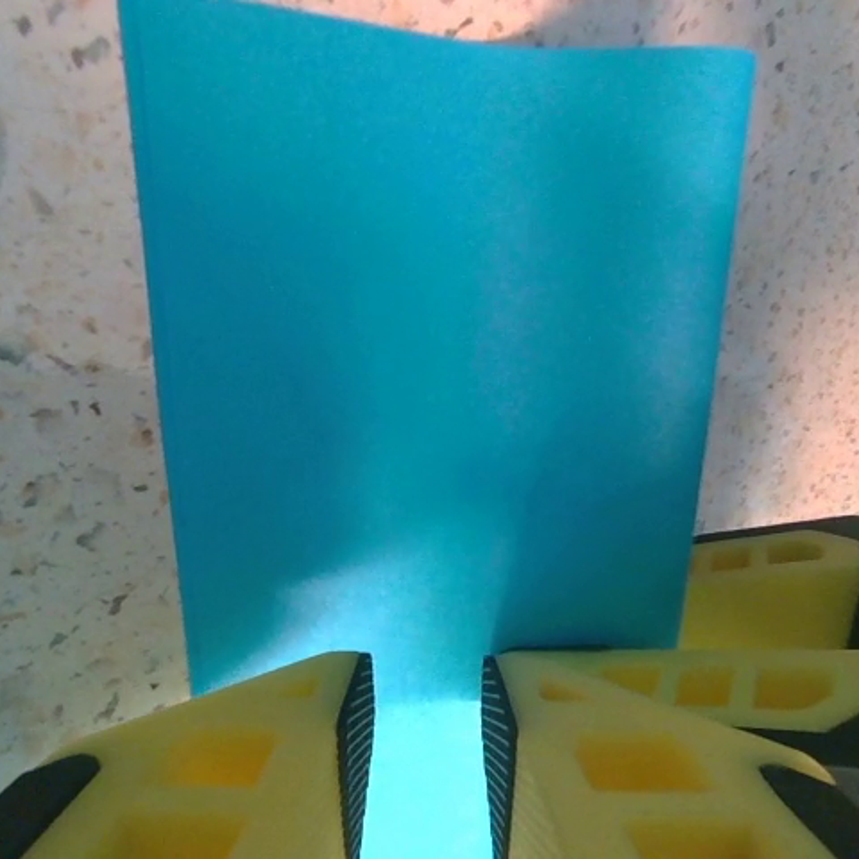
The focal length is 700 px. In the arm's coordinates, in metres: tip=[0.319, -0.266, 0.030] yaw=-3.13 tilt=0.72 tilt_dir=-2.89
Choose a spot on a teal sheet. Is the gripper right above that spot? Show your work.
Teal sheet: pixel (441, 258)
Going straight down, the gripper lands at: (351, 624)
Error right in the picture: about 0.016 m
Error up in the picture: about 0.054 m
Picture right, in the arm's axes = (cos(yaw), sin(yaw)) = (cos(-3.13), sin(-3.13)) = (-1.000, -0.012)
Picture up, in the arm's axes = (-sin(yaw), cos(yaw)) = (0.012, -1.000)
Move = error right * picture right + error up * picture up = 0.016 * (-1.000, -0.012) + 0.054 * (0.012, -1.000) = (-0.015, -0.054) m
New position = tip + move = (0.319, -0.266) + (-0.015, -0.054) = (0.304, -0.320) m
Distance to move = sqrt((-0.015)^2 + (-0.054)^2) = 0.056 m
Lined up (within 0.02 m)? 0.056 >= 0.02, so no
